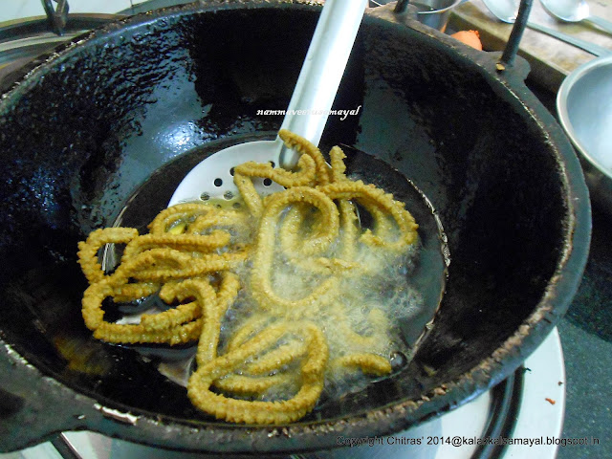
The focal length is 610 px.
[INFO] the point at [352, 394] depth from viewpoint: 26.7 centimeters
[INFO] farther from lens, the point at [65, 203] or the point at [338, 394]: the point at [65, 203]
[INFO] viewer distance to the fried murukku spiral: 28.5 centimeters
